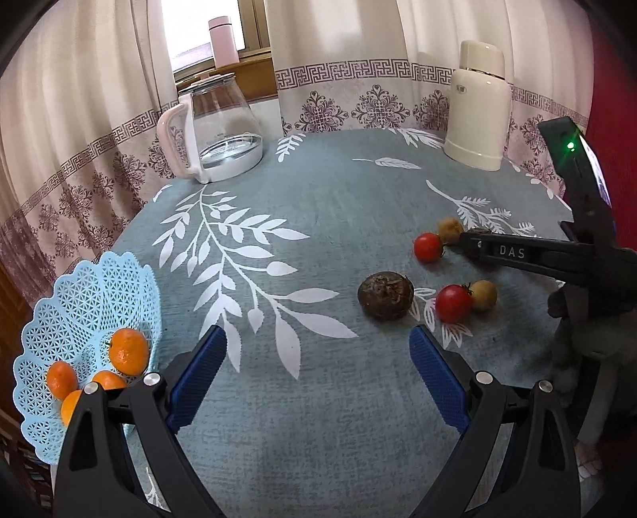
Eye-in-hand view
Taking max over x of the image's centre point and the light-blue lattice basket at (114, 294), which would be picked, the centre or the object?
the centre
From the camera's viewpoint, on which side of the tan round fruit at (483, 290) is the dark brown fruit at (385, 295) not located: left or right?
right
